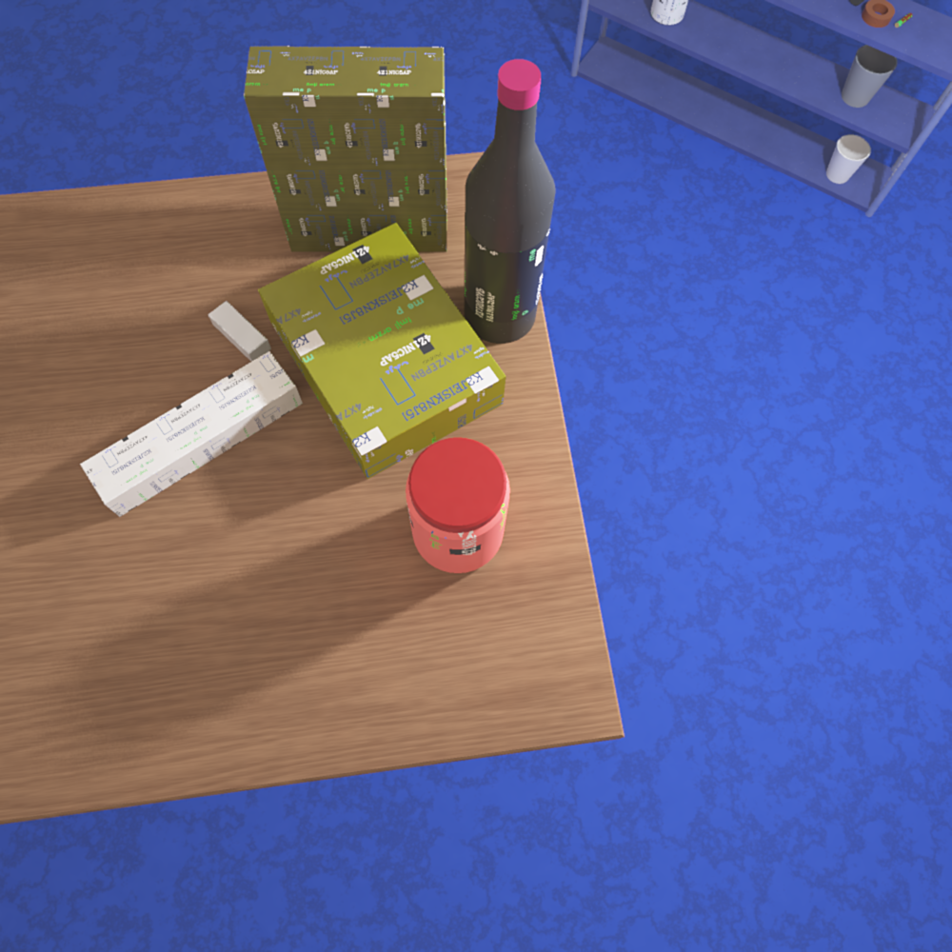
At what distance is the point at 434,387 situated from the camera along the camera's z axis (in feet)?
2.46

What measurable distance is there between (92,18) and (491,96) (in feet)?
3.59

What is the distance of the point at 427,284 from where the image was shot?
79.4 centimetres

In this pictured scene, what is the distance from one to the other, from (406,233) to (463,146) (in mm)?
1312

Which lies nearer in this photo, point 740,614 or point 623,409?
point 740,614

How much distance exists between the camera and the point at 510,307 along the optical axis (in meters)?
0.78

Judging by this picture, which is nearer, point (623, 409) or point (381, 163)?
point (381, 163)

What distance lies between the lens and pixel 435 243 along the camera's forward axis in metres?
0.86

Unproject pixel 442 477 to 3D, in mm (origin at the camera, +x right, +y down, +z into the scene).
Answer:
(-27, 1, 645)

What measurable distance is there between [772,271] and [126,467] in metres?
1.62

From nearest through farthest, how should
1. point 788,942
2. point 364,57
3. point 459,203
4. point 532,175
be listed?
point 532,175, point 364,57, point 459,203, point 788,942

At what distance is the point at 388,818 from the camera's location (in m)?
1.45

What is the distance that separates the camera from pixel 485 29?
217.9 centimetres

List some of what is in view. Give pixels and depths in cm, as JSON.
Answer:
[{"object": "jar", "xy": [457, 504], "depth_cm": 63.7}, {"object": "box", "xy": [384, 348], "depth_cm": 76.6}]

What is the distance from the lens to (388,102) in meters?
0.69

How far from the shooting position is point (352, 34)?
85.18 inches

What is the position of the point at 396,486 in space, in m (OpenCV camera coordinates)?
(-0.076, 0.010, 0.778)

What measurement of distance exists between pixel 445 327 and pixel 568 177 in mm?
1384
